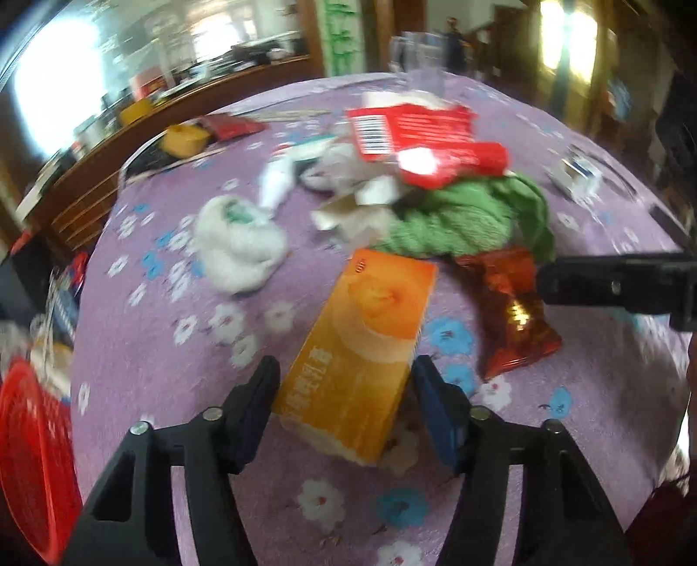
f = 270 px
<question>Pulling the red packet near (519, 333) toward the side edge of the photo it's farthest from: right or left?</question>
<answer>Left.</answer>
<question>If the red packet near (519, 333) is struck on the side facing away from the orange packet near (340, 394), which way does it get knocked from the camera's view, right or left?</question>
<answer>Left.</answer>
